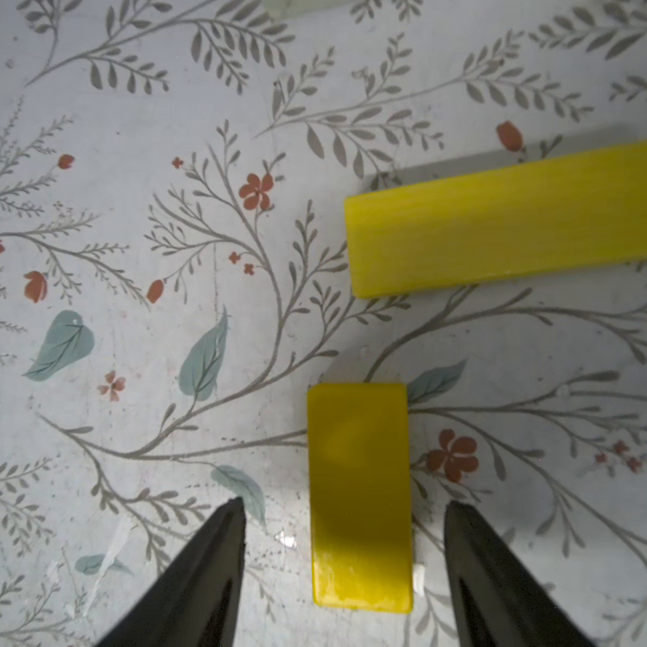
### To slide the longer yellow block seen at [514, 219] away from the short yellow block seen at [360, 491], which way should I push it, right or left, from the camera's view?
right

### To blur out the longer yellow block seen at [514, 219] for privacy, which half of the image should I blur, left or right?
right

